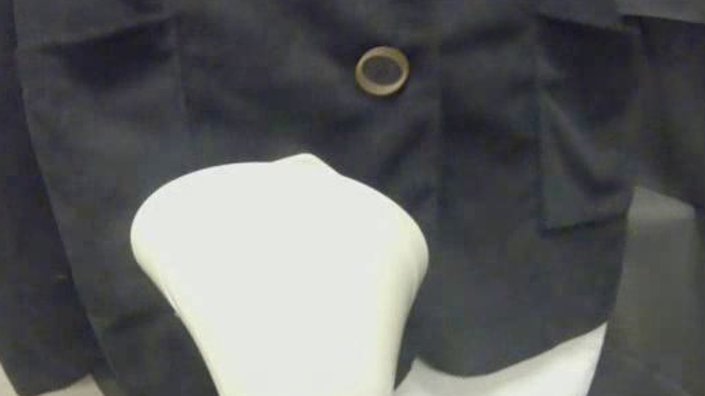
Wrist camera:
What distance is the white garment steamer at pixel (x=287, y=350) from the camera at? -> 11.0 cm
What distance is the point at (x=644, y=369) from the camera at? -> 67.6 cm
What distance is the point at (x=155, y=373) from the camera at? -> 17.9 cm
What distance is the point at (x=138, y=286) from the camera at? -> 16.9 cm
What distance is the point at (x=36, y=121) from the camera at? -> 14.8 cm
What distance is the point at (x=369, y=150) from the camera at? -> 18.7 cm
